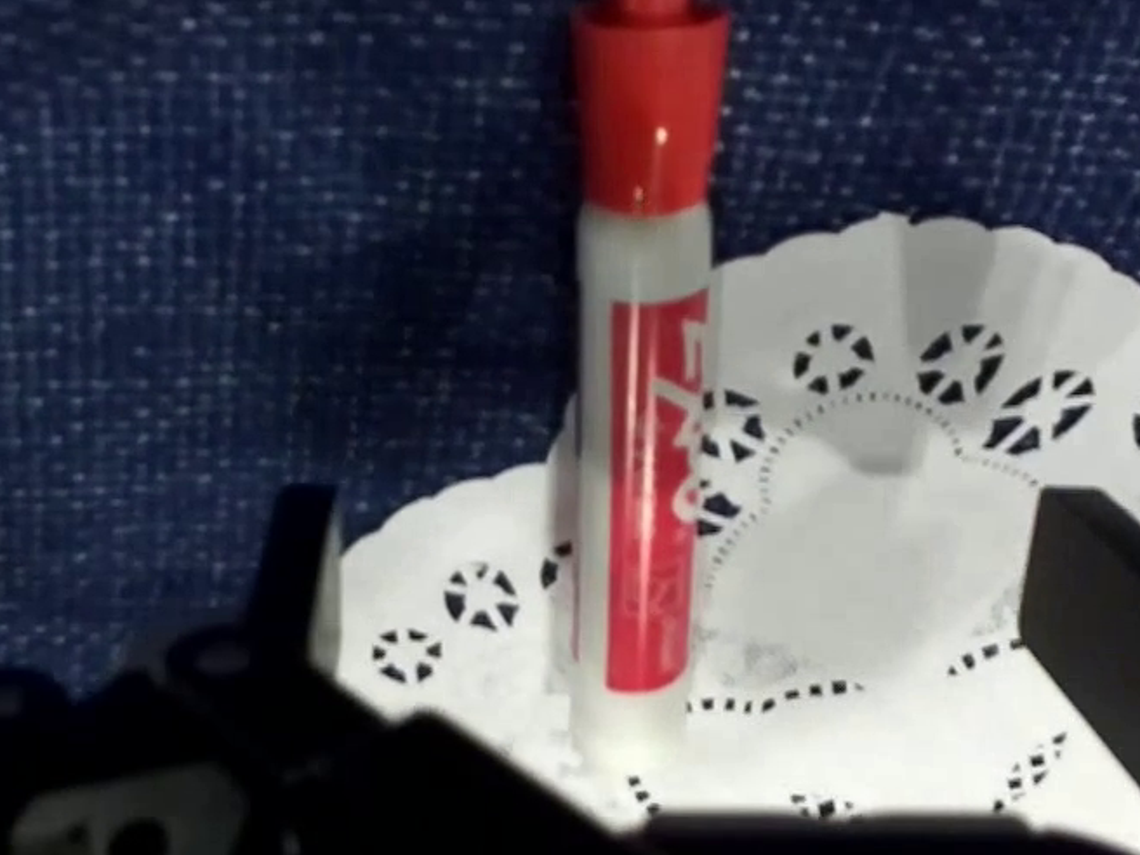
Query: Give me the range from the camera to the pinkish-red label. Give it in m. Roughly is fine.
Result: Approx. 0.15 m
Query: Can I get the width of the pinkish-red label? Give it in m. Roughly is fine.
Result: Approx. 0.01 m
Query: What's the as-the-crow-flies distance from the pinkish-red label at pixel (657, 327) to the marker at pixel (649, 32)? Give it in m. Roughly is fine.
Result: Approx. 0.04 m
Query: What is the depth value of the marker at pixel (649, 32)? Give it in m. Roughly is fine.
Result: Approx. 0.14 m
